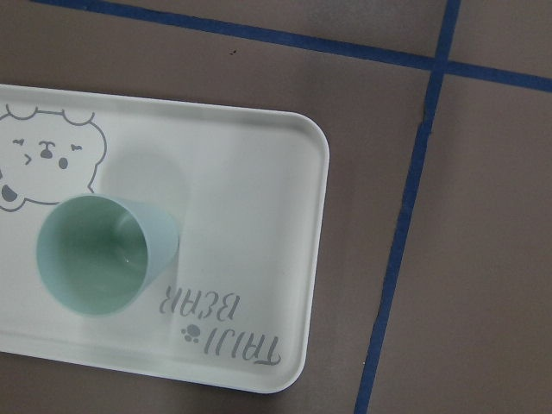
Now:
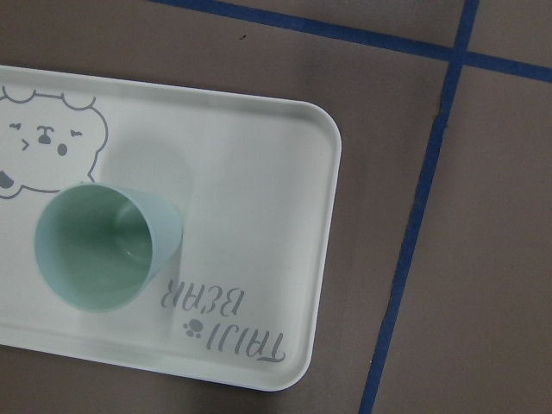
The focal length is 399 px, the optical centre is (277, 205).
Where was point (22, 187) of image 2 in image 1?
[25, 200]
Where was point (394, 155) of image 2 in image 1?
[381, 162]
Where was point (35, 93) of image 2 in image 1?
[37, 110]
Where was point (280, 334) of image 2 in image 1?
[275, 337]
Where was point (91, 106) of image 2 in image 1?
[90, 121]
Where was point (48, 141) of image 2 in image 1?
[50, 156]
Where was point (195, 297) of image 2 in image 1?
[192, 302]
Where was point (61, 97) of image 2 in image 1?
[62, 113]
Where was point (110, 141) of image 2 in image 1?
[109, 154]
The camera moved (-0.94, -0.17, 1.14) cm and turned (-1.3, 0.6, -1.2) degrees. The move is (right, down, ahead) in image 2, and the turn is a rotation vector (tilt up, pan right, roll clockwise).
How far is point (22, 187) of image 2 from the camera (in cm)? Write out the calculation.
Same point in image 1: (25, 200)
Lens distortion: small
Without the rotation = (25, 200) rotated by (1.3, -0.6, 1.2) degrees = (19, 186)
Parallax in x = 19 − 22 = -3 px, too small to triangulate
Depth ≈ 32.1 cm
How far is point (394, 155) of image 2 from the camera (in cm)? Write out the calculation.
Same point in image 1: (381, 162)
Lens distortion: small
Without the rotation = (381, 162) rotated by (1.3, -0.6, 1.2) degrees = (378, 155)
Parallax in x = 378 − 394 = -16 px
Pixels from centre = 378 − 277 = 101 px
Depth = (focal length × move right − pixels from centre × move ahead) / parallax = (399 × (-0.94) − 101 × 1.14) / (-16) = (-375.06 − 115.14) / (-16) = -490.2 / (-16) = 30.6 cm
